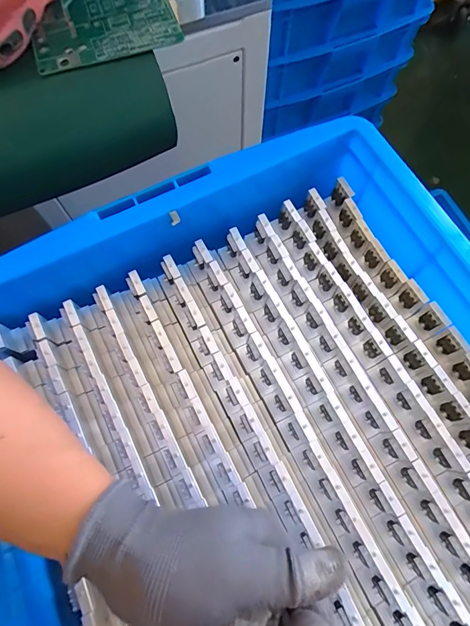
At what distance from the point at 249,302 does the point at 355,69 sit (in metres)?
0.80

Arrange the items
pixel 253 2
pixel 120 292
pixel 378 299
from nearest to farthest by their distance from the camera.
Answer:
1. pixel 378 299
2. pixel 120 292
3. pixel 253 2

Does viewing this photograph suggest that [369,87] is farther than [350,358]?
Yes

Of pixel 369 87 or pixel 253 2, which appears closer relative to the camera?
pixel 253 2

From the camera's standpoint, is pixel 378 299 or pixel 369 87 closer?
pixel 378 299

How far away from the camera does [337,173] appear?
1.315 feet

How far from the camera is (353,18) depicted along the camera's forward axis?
77.4 centimetres

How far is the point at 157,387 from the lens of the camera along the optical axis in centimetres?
35.9

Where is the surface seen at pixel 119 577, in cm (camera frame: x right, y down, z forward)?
(-5.9, 13.5, 20.8)

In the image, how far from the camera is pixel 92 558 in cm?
21.0

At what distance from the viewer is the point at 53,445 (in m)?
0.23

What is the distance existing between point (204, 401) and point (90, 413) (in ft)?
0.33

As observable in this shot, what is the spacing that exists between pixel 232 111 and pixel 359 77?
1.540 feet

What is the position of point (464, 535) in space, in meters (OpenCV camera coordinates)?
(0.170, 0.163, 0.297)

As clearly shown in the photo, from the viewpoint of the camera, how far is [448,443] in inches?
12.39

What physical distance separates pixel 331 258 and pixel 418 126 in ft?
5.43

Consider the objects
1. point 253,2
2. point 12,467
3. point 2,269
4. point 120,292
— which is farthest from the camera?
point 253,2

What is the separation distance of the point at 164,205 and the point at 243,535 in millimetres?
255

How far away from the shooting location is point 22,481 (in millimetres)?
219

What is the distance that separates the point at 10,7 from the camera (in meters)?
0.30

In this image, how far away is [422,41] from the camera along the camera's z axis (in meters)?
1.66

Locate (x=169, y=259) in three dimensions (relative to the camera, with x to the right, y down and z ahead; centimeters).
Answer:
(-6.0, -5.0, 36.2)

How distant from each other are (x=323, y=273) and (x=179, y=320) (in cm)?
14.5
